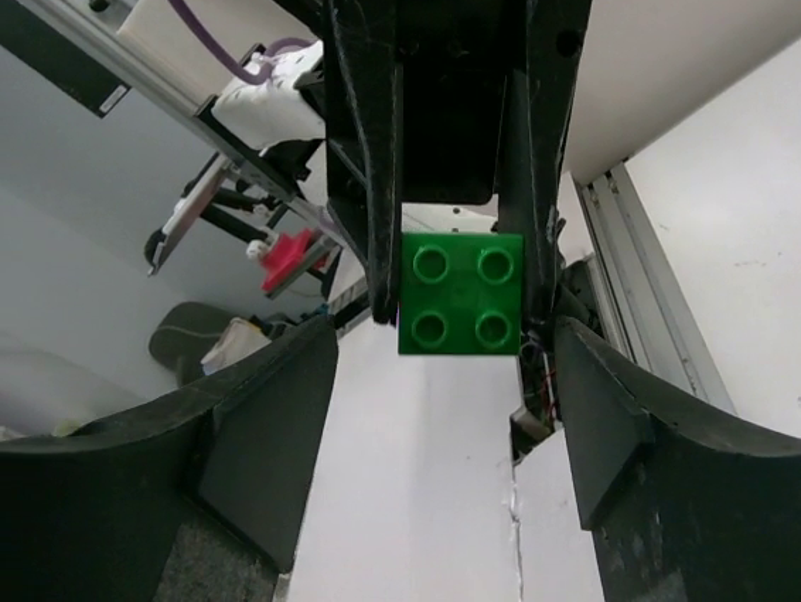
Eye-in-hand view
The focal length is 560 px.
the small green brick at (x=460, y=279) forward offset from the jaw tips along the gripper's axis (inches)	0.2
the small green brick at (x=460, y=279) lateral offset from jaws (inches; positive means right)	0.2
